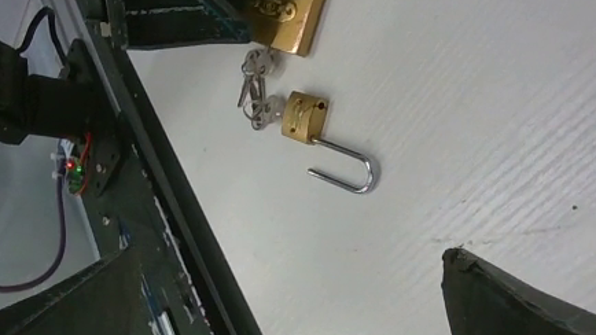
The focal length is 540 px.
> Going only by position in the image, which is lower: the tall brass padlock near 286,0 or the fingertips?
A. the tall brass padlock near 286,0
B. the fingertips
B
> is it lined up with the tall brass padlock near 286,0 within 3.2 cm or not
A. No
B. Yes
A
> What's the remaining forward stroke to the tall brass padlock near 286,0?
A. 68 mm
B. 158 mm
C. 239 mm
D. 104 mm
C
